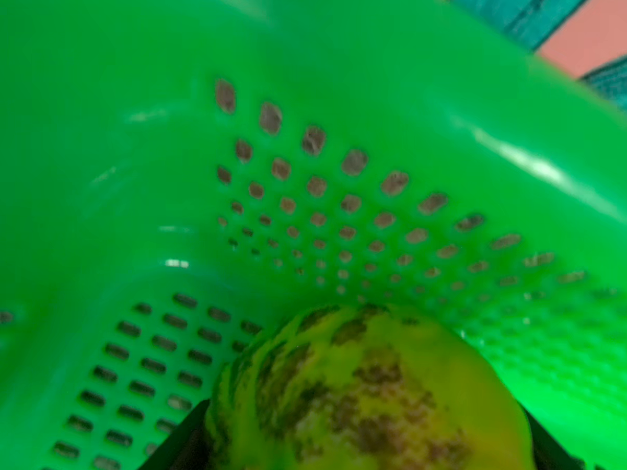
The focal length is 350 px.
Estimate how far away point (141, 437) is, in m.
0.10
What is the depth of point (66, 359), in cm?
10.0
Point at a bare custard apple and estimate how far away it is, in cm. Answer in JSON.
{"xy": [369, 430], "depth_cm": 5.8}
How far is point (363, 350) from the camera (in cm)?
6.7
